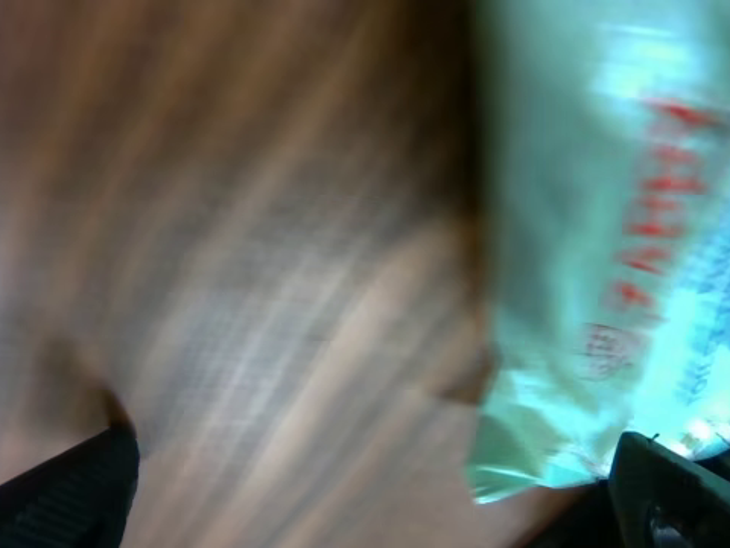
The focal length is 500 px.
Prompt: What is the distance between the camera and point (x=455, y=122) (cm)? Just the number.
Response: 7.9

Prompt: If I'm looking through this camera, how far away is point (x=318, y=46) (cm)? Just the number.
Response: 6.7

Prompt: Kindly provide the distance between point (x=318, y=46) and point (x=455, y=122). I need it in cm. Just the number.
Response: 2.5

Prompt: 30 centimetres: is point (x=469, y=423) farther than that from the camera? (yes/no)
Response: No

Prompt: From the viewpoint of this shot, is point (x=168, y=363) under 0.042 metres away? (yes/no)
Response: No

